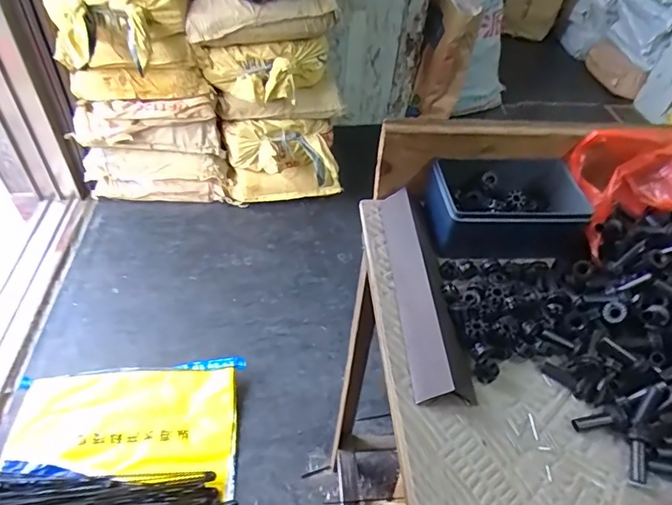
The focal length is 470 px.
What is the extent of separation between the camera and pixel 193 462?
1116 millimetres

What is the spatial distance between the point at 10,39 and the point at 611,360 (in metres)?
1.778

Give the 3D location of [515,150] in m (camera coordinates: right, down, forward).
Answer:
(0.201, -0.115, 0.525)

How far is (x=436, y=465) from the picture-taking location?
340 mm

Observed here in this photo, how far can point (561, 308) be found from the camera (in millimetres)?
432

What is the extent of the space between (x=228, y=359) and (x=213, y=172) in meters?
0.828

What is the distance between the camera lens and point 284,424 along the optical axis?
120.4 centimetres

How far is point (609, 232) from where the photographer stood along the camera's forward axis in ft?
1.530

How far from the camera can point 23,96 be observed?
5.133 feet

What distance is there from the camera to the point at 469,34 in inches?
77.52

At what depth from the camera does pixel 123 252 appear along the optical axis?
1.688 m

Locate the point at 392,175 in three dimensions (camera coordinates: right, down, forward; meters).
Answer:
(0.063, -0.086, 0.528)

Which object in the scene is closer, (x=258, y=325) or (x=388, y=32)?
(x=258, y=325)

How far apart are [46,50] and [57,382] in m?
1.060

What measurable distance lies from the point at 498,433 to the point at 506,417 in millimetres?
16

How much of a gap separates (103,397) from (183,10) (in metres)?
1.097

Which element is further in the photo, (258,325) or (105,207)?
(105,207)

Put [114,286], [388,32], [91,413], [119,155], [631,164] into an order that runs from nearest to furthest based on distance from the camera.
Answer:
1. [631,164]
2. [91,413]
3. [114,286]
4. [119,155]
5. [388,32]

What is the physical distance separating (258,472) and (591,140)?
3.305 feet

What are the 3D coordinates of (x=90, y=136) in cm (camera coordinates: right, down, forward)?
(-85.9, -40.8, 164.2)

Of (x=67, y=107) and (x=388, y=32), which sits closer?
(x=67, y=107)

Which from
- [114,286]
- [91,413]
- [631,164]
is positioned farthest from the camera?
[114,286]

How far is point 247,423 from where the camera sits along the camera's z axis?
3.942 ft
